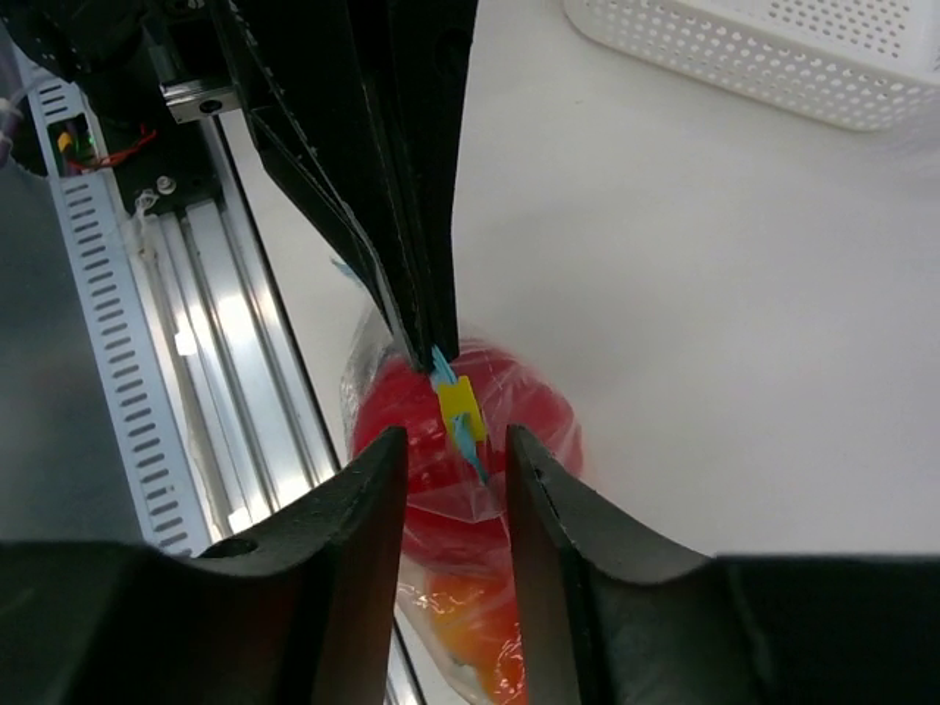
(1) I need the approach-axis distance from the fingertips to the basket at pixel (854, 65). Measure in centimetres. Round it.
Solution: 32 cm
(2) Tell me which way, left or right, the TCP should go for the basket.
Solution: Right
(3) Is the red ball at pixel (456, 529) at a distance of less than 6 cm from the tips of the gripper fingers? Answer yes or no.
Solution: Yes
